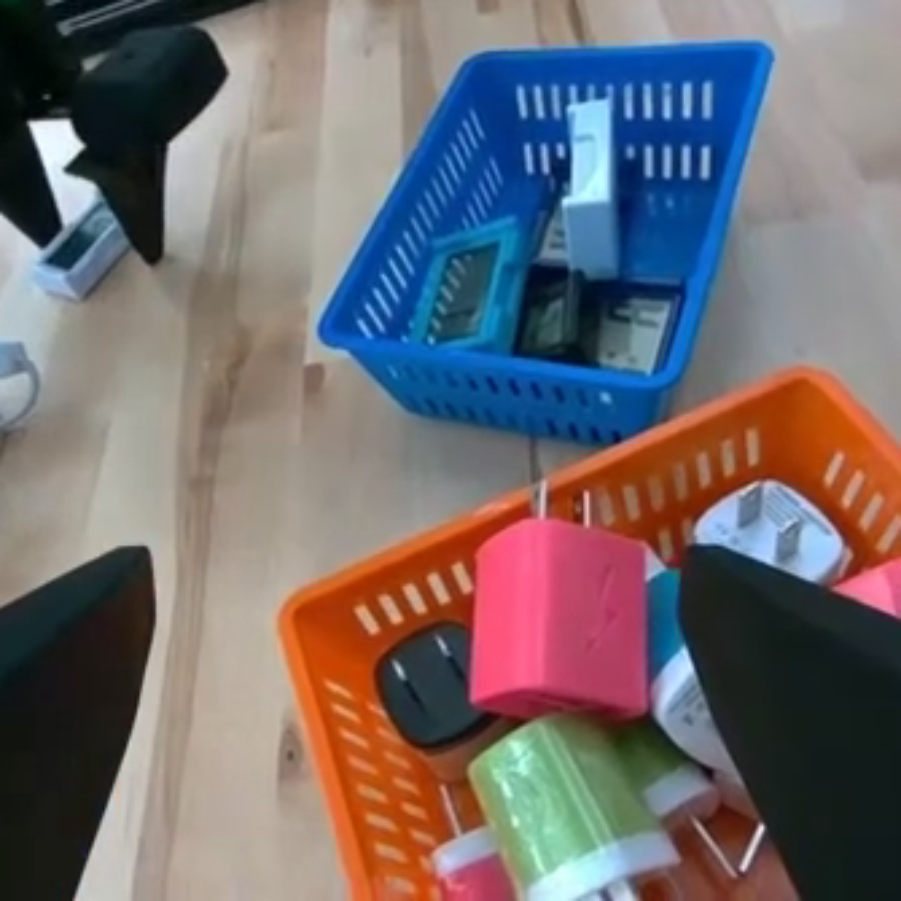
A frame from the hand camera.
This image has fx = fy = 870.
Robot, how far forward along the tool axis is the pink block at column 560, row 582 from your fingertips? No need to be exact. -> around 7 centimeters
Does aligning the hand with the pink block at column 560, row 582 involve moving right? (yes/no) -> yes
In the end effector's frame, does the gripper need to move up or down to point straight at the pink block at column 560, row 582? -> down
